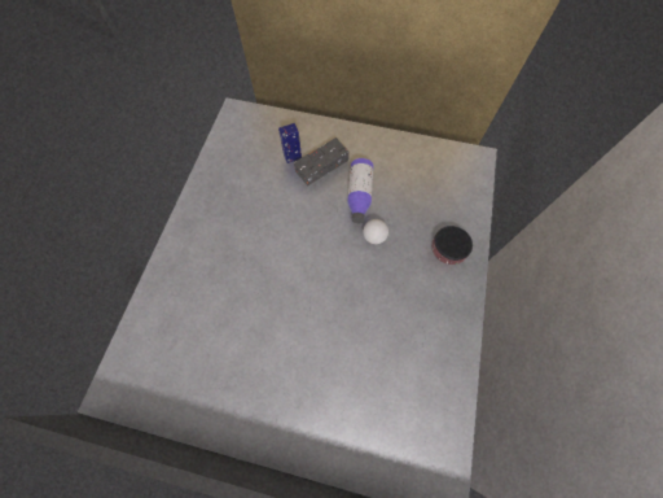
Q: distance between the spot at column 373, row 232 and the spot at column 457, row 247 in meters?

0.189

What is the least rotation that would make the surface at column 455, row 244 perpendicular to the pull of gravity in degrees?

0

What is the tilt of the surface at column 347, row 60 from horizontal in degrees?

90

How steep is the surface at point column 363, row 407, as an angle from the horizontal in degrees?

0

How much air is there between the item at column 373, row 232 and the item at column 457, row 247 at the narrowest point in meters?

0.103

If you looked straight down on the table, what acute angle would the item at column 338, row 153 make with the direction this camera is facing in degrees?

54

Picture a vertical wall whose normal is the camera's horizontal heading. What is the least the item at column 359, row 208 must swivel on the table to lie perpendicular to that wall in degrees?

6

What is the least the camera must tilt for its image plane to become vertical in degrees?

67

